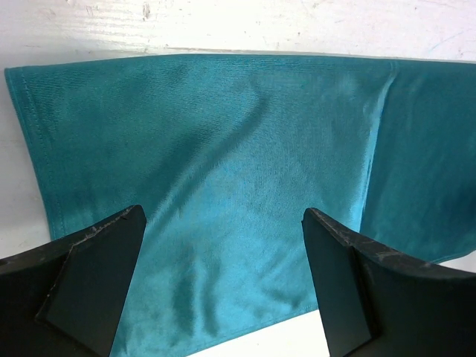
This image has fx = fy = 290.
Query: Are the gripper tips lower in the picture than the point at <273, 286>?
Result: no
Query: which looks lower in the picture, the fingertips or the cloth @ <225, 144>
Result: the fingertips
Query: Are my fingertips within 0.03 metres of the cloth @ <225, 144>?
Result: no
